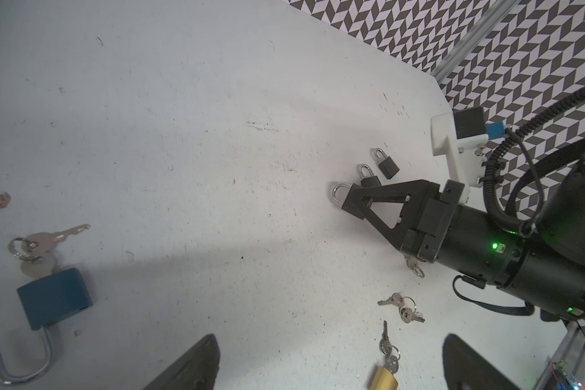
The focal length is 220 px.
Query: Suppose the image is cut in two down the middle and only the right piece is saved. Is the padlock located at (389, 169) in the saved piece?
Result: yes
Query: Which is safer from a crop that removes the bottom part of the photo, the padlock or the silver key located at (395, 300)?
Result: the padlock
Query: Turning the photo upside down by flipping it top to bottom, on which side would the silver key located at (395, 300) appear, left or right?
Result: right
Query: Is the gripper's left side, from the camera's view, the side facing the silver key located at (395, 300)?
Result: no
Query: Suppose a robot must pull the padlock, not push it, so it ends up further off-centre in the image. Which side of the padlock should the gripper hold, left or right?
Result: right
